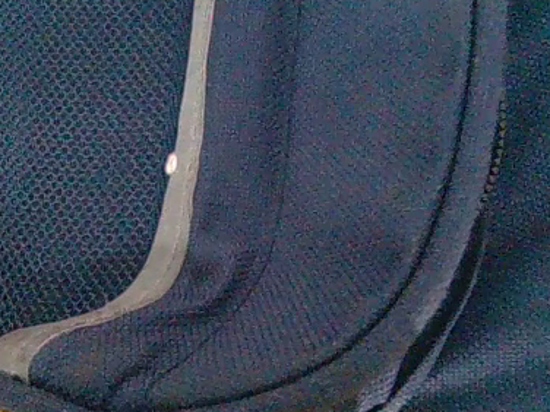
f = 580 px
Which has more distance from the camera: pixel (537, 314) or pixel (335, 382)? pixel (537, 314)
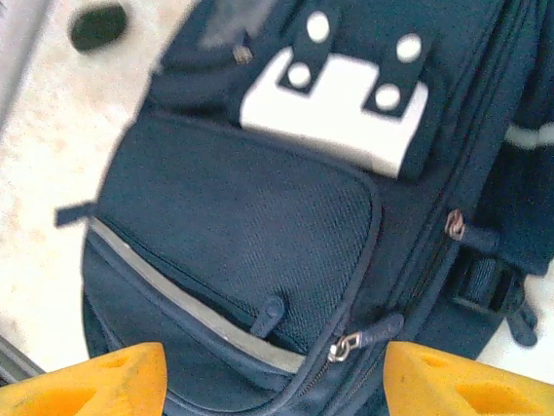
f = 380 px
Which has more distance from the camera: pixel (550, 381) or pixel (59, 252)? pixel (59, 252)
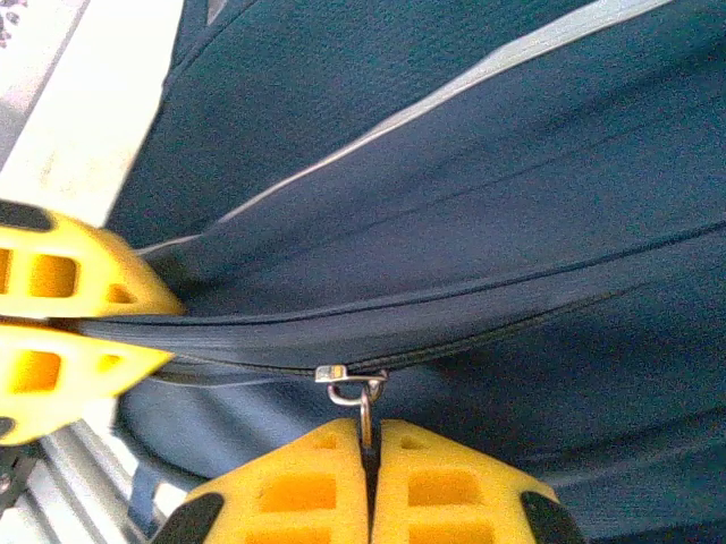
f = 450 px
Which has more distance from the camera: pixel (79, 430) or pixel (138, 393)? pixel (79, 430)
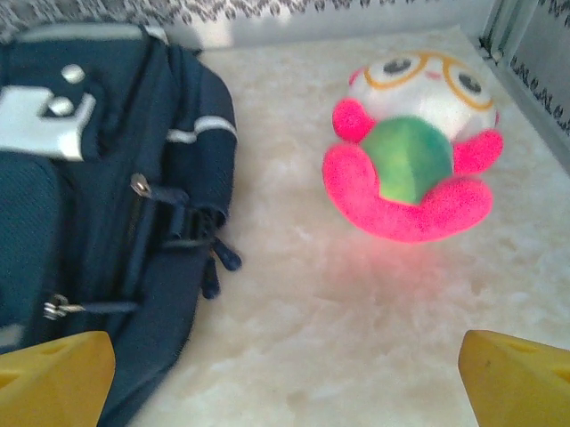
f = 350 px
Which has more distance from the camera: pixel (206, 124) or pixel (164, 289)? pixel (206, 124)
